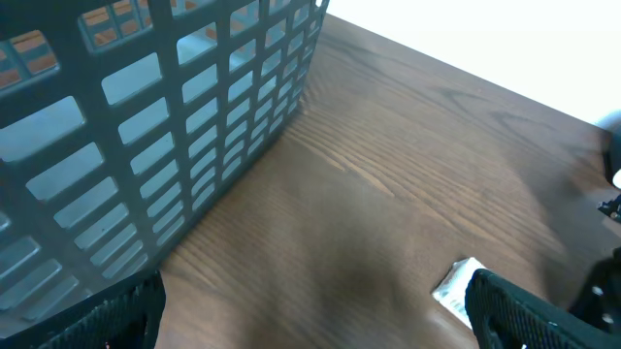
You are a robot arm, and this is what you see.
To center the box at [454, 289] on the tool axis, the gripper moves 13.1 centimeters right and 15.0 centimeters down.
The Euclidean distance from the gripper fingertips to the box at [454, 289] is 24.5 centimeters.
